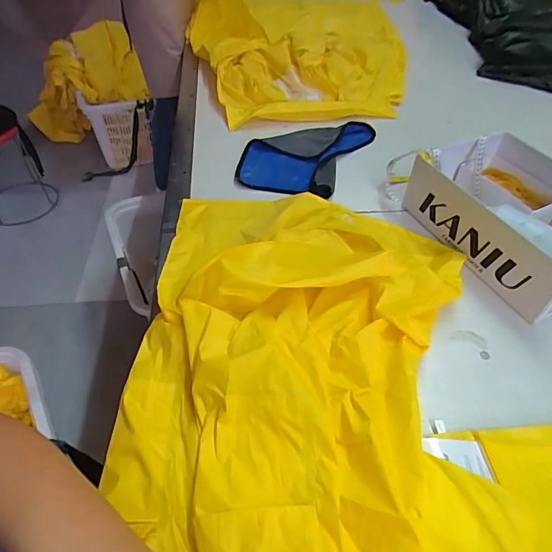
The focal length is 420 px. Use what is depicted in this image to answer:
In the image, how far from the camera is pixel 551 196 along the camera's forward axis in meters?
0.906

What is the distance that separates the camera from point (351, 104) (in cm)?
124.3

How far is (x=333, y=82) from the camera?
4.453ft

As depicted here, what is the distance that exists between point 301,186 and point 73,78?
6.218ft

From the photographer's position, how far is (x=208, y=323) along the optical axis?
1.910ft

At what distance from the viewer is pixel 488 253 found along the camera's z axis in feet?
2.418

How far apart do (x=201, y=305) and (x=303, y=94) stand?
942mm

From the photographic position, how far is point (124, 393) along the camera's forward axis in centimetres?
57.0

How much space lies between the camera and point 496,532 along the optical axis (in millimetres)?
469

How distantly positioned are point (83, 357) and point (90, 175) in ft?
3.979

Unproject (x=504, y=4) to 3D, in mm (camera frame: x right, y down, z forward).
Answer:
(994, -1182, 1835)

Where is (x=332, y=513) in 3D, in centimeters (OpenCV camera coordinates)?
(6.1, 25.7, 45.7)

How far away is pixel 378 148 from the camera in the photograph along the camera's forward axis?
116.2 cm

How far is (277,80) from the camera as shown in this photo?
4.614 feet

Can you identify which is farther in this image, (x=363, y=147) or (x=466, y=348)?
(x=363, y=147)

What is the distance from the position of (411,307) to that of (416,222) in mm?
320

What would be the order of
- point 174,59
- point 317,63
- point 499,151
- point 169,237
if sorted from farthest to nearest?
1. point 174,59
2. point 317,63
3. point 499,151
4. point 169,237

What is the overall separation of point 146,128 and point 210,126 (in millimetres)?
1542

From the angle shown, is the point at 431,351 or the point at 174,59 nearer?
the point at 431,351

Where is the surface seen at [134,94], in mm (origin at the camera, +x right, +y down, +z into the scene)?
(-859, -1101, 2561)

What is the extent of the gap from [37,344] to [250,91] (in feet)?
4.229

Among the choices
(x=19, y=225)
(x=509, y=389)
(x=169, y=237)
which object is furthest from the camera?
(x=19, y=225)
